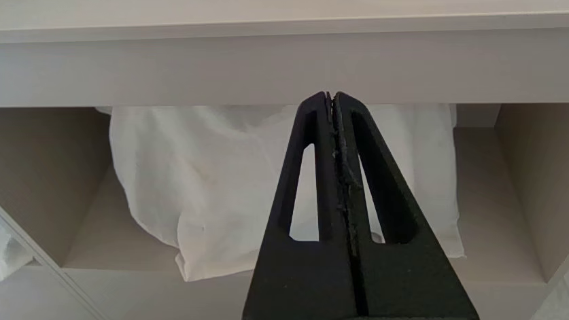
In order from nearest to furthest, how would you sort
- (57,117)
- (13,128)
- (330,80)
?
1. (330,80)
2. (13,128)
3. (57,117)

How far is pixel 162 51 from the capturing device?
39.9 centimetres

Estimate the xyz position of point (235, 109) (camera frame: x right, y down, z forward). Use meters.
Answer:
(-0.066, -0.070, 0.600)

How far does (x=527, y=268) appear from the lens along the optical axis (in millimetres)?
717

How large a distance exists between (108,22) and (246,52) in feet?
0.402

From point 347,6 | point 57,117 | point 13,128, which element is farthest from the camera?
point 57,117

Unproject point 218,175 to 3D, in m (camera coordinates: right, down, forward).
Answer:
(-0.100, 0.022, 0.682)

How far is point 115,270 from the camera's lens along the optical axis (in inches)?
31.11

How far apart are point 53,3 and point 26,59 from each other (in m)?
0.059

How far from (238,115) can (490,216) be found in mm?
487

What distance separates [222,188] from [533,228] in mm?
520

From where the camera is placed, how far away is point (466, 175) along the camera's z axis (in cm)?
83.5

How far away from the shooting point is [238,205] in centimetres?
71.1

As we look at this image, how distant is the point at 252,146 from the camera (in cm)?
63.8

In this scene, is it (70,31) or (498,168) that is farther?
(498,168)

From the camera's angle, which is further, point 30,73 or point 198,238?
point 198,238

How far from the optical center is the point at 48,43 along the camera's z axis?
0.402m

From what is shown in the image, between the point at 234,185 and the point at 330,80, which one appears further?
the point at 234,185

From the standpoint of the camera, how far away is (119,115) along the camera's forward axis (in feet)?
2.041

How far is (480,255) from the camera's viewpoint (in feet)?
2.431

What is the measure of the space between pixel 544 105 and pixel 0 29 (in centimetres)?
74.0

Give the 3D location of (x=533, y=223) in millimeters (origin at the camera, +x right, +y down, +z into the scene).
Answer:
(418, 105, 735)

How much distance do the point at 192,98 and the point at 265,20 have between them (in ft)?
0.415
